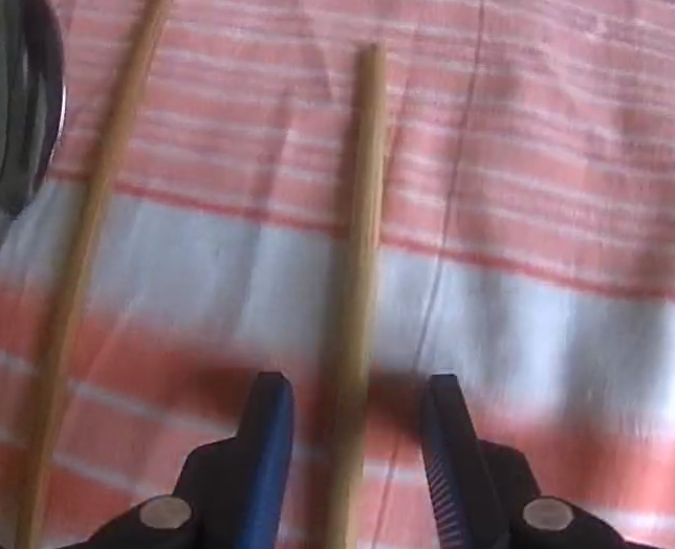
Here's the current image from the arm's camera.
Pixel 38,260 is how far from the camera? 13.5 cm
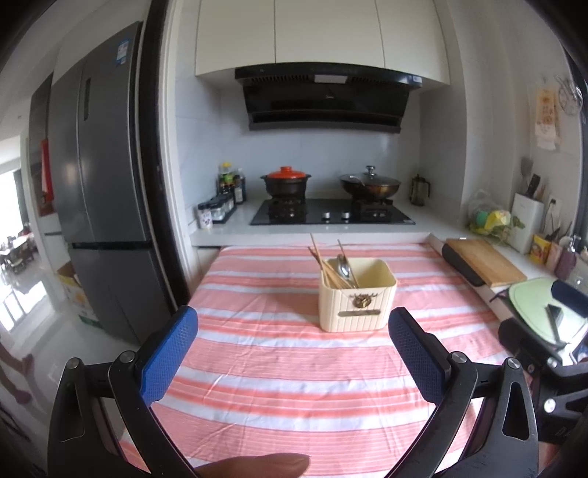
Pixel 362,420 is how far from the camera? 27.8 cm
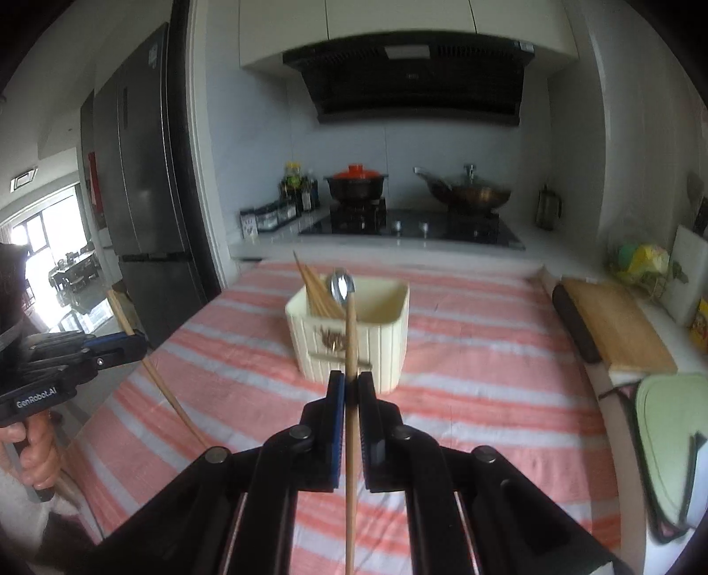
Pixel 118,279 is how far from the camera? 153.3 cm
